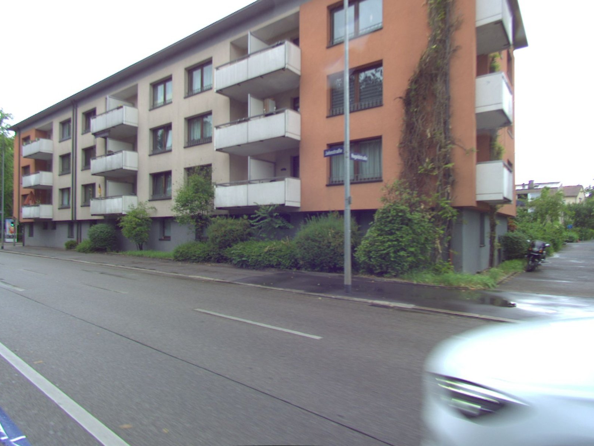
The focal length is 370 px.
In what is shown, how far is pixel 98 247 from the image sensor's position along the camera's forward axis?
78.2 ft

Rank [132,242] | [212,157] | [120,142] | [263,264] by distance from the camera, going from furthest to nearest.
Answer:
[120,142]
[132,242]
[212,157]
[263,264]

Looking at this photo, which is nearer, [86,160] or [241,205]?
[241,205]

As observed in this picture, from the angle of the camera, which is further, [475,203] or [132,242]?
[132,242]

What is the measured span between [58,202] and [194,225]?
20.8m

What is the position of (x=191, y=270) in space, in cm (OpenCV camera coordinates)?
(-430, 186, 1490)

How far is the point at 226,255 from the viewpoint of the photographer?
52.9 ft

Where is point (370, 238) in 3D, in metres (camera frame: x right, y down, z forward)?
(2.36, 0.47, 12.02)

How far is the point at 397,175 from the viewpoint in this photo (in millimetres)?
13321

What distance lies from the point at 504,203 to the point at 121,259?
18.4 meters

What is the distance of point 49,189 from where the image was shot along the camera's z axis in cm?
3326

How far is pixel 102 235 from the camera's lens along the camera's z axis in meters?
23.7

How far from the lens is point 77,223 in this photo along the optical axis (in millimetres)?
28728

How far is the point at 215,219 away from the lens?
16027 millimetres

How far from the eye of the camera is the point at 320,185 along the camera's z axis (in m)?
15.2

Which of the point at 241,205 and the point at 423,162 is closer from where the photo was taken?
the point at 423,162

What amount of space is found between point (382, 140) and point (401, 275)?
196 inches

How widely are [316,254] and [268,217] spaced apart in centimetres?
357

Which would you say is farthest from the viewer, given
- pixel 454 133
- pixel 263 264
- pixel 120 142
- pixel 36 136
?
pixel 36 136

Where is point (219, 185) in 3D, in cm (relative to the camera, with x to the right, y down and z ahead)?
(-372, -173, 1757)

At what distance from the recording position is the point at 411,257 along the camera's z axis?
1152 centimetres

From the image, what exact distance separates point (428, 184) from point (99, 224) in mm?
24136

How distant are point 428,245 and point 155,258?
47.0 ft
